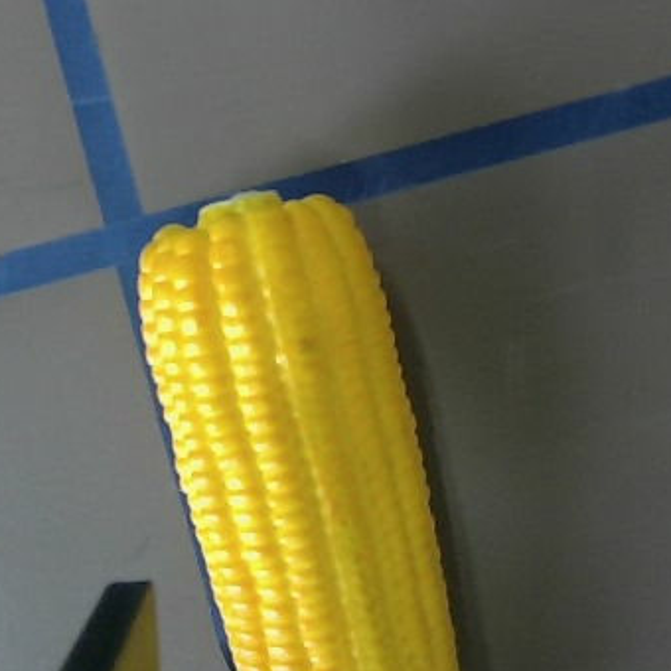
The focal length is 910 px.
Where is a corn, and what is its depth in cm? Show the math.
Location: (269, 342)
Endpoints: (190, 507), (420, 451)
Apparent size = sqrt((420 - 190)**2 + (507 - 451)**2) = 237 px
Actual size ~ 4.9 cm
Distance from the camera = focal length * actual size / apparent size = 910 * 4.9 / 237 = 18.8 cm
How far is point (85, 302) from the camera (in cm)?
22.0
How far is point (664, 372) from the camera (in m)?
0.220
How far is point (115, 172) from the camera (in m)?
0.218
